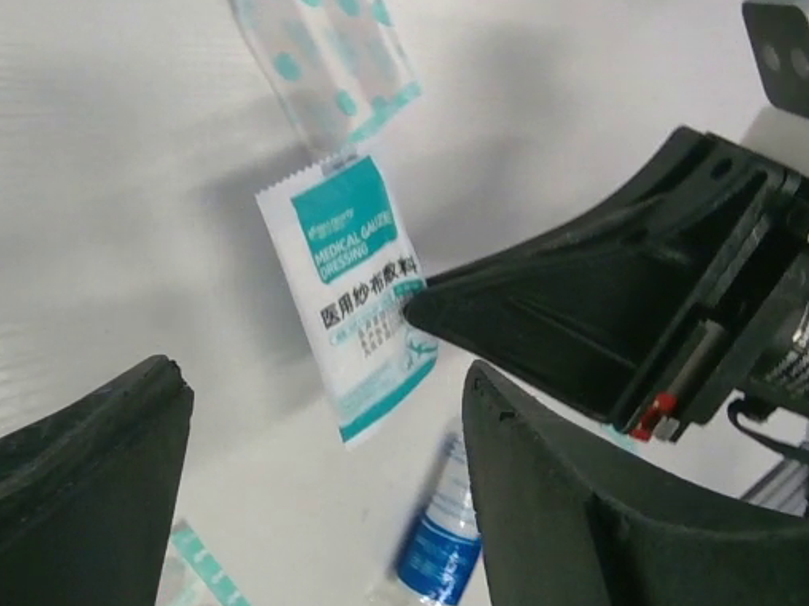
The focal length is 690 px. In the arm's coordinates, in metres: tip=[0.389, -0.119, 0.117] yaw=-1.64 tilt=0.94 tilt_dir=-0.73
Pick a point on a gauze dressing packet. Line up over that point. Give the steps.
Gauze dressing packet: at (332, 218)
Going straight down, the gripper lands at: (127, 290)
Error right in the image ≈ 0.051 m
Error up in the image ≈ 0.025 m
Image right, in the arm's axes = (cos(yaw), sin(yaw)) = (cos(-1.64), sin(-1.64)) = (-0.069, -0.998)
Image up, in the arm's axes = (-sin(yaw), cos(yaw)) = (0.998, -0.069)
Move = error right × image right + error up × image up = 0.051 × (-0.069, -0.998) + 0.025 × (0.998, -0.069) = (0.021, -0.053) m
New position = tip + move = (0.389, -0.119) + (0.021, -0.053) = (0.410, -0.172) m
Length of the move = √(0.021² + (-0.053)²) = 0.057 m
Lined up before moving (within 0.02 m)? 0.057 ≥ 0.02, so no
